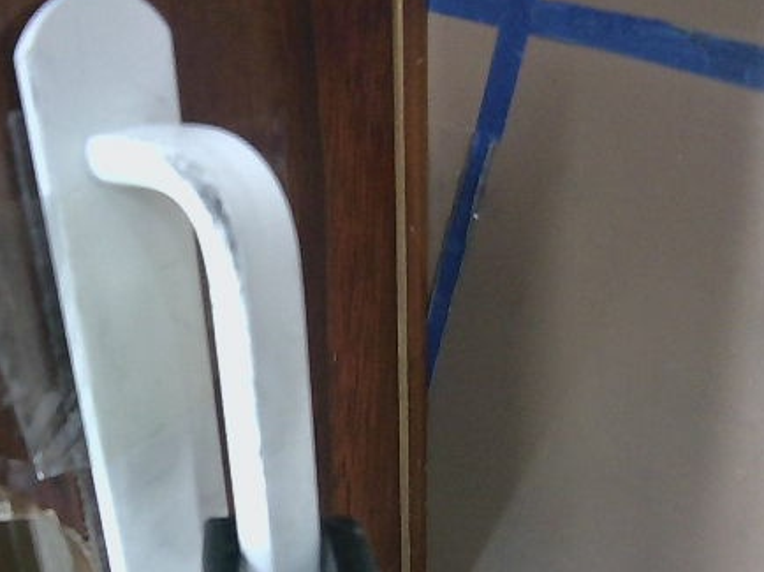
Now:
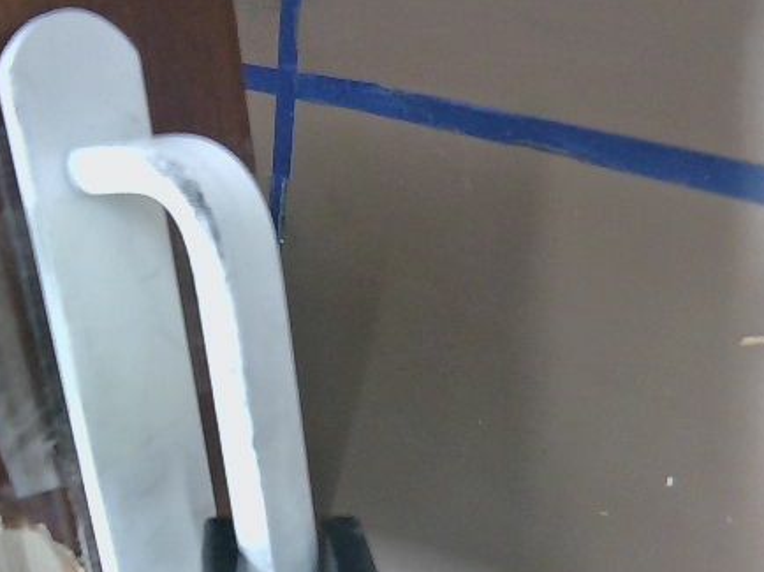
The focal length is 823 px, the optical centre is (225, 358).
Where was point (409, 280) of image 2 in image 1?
[663, 286]
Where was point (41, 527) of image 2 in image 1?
moved
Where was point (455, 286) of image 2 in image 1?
[736, 301]
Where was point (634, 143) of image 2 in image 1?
out of view
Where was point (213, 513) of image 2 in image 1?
moved
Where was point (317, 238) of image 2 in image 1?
[530, 218]
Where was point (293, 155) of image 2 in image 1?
[511, 109]
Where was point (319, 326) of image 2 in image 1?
[513, 325]
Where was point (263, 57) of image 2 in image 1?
out of view
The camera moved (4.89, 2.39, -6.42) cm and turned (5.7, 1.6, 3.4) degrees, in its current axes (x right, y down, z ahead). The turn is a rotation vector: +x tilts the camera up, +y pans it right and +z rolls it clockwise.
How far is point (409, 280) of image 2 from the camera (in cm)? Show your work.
Same point in image 1: (663, 286)
Lens distortion: small
With the camera's turn undone = (663, 286) rotated by (-5.7, -1.6, -3.4) degrees = (629, 344)
Parallax in x = 629 - 409 = 220 px
Pixels from centre = 629 - 225 = 404 px
Depth = (focal length * move right - pixels from centre * move ahead) / parallax = (823 * 4.89 - 404 * (-6.42)) / 220 = (4024.47 - (-2593.68)) / 220 = 6618.15 / 220 = 30.1 cm
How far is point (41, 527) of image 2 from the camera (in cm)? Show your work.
Same point in image 1: it moved, so can't triangulate
Estimated depth ≈ 14.8 cm
